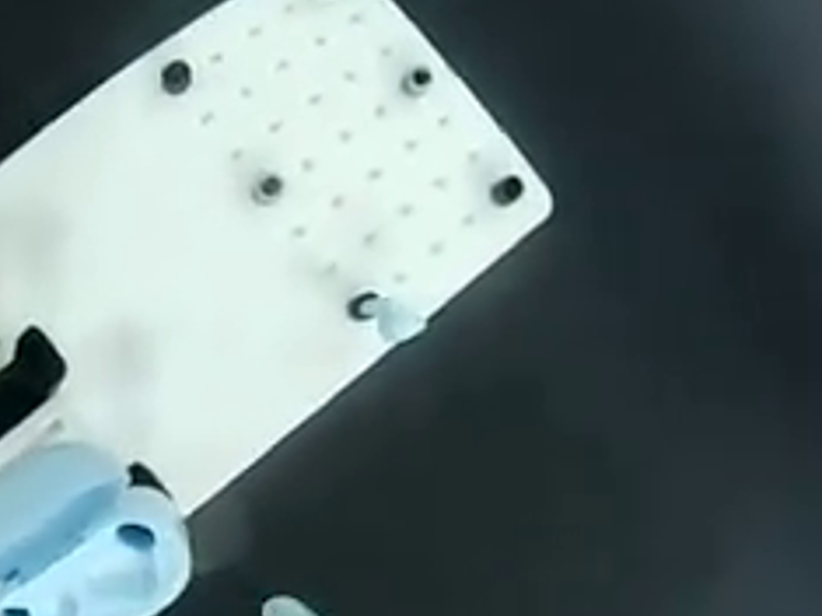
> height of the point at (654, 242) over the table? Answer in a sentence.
It's 0.000 metres up.
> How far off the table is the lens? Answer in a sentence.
It's 0.293 metres up.
